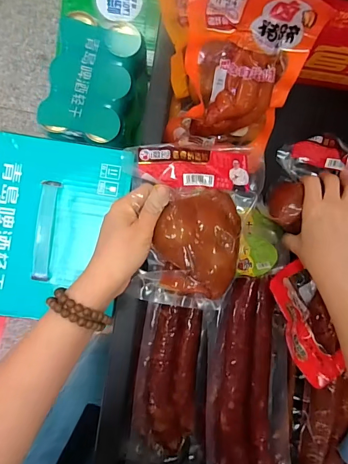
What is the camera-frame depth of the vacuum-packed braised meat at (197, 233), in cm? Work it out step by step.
Opposite edges: (197, 143), (197, 305)
Real size across the view ≈ 17.1 cm
Size in the image = 305 - 143 = 162 px
Focal length ≈ 360 px
Depth = focal length · real size / size in the image = 360 · 17.1 / 162 = 38.0 cm
